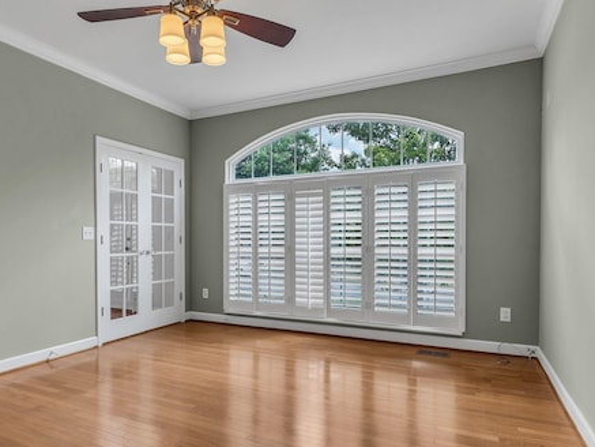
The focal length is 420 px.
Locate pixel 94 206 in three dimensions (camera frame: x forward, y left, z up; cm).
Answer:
(411, 208, 17)

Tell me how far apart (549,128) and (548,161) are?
0.86 ft

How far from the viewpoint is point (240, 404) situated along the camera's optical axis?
2699mm

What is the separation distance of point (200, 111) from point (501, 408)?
4.67m

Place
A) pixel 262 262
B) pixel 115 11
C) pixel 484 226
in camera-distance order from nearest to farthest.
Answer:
pixel 115 11
pixel 484 226
pixel 262 262

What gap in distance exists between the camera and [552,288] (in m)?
3.37

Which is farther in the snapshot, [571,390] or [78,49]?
[78,49]

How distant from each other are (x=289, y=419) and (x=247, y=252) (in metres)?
2.92

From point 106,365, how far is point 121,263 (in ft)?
4.30

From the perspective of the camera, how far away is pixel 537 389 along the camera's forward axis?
314 cm

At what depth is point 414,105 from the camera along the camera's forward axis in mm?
4515

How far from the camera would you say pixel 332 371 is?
3.46 metres

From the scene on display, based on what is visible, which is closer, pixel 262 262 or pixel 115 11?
pixel 115 11

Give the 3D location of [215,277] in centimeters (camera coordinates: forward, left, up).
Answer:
(540, 109, -72)

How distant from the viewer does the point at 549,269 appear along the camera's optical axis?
351 cm

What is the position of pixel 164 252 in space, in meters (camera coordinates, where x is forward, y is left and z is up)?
(5.11, 1.69, -0.37)

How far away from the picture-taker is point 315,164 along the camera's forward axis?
4998 millimetres

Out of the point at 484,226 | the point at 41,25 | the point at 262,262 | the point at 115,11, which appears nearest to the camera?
the point at 115,11

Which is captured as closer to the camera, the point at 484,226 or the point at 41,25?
the point at 41,25

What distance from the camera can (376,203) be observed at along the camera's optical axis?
4545 mm

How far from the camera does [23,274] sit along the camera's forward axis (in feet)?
11.2

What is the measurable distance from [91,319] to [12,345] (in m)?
0.81

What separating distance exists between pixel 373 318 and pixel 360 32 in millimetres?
2766
